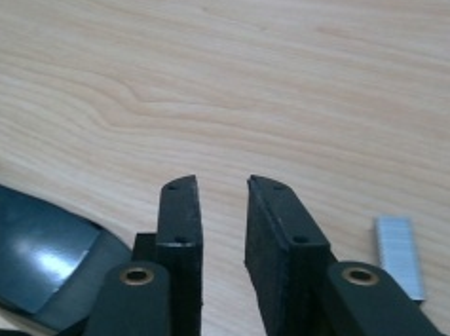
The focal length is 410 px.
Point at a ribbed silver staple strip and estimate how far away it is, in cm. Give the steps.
Position in the image: (393, 226)
Opposite edges: (380, 262), (416, 256)
Size in pixels = √((416 - 380)² + (262 - 256)²) = 36 px
Actual size ≈ 1.3 cm
Distance from the camera = focal length × actual size / size in pixels = 410 × 1.3 / 36 = 14.8 cm
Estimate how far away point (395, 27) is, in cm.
26.2
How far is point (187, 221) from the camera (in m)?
0.081
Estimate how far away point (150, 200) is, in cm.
20.3
